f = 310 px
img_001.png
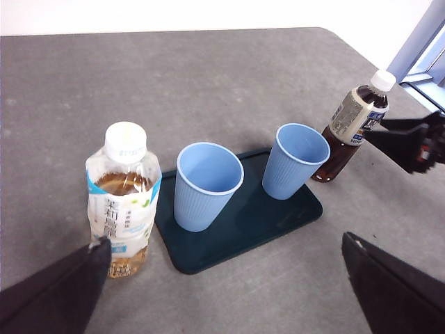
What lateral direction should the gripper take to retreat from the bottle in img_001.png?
right
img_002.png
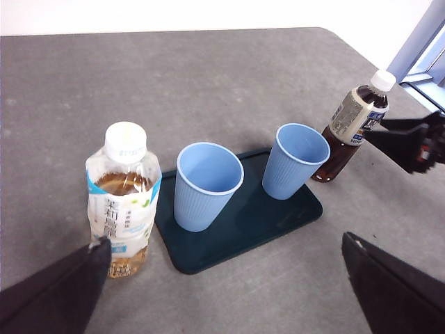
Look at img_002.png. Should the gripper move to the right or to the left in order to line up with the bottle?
left
